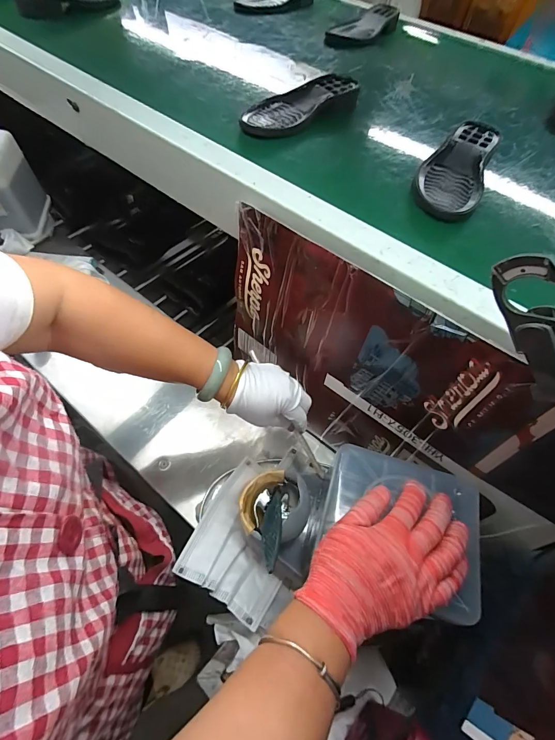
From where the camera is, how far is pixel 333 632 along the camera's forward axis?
0.849ft

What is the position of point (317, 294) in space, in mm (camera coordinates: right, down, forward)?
(44, -84, 387)

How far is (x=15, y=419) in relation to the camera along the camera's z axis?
8.30 inches

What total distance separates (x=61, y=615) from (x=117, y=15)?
1.042 metres

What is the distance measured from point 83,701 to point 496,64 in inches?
44.35

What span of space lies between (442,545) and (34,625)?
0.984ft

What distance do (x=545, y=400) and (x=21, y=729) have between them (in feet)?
1.251

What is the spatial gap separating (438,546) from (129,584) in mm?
282

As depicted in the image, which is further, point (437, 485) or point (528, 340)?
point (437, 485)

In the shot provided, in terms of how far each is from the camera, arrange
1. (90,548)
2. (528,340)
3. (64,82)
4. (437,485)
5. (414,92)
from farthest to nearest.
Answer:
(414,92)
(64,82)
(437,485)
(90,548)
(528,340)

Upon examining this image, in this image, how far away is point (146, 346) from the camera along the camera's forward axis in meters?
0.364

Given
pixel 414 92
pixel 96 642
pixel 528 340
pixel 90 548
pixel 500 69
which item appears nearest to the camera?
pixel 96 642

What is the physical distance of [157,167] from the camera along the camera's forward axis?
1.528ft

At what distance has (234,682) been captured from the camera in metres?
0.230

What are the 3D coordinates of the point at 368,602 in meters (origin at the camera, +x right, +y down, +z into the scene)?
(0.072, 0.185, 0.278)

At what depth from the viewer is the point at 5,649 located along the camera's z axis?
17.3 centimetres

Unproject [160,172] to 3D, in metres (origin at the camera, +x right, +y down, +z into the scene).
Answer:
(-0.157, -0.266, 0.470)

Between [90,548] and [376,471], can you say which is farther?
[376,471]

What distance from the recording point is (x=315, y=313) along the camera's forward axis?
0.408 metres

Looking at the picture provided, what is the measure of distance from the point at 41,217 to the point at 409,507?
0.914 m

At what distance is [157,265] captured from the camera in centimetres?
81.2

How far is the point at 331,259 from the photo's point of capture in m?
0.349
